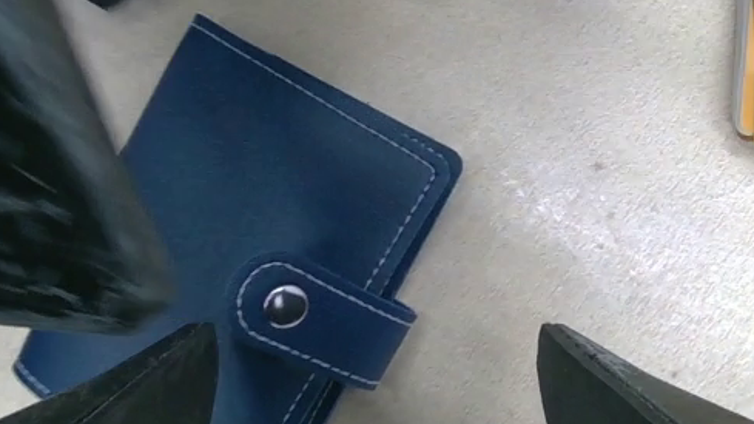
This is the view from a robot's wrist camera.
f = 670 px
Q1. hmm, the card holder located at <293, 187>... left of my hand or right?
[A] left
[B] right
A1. A

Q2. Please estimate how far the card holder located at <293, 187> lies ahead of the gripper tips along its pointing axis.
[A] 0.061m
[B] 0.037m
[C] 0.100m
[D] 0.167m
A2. B

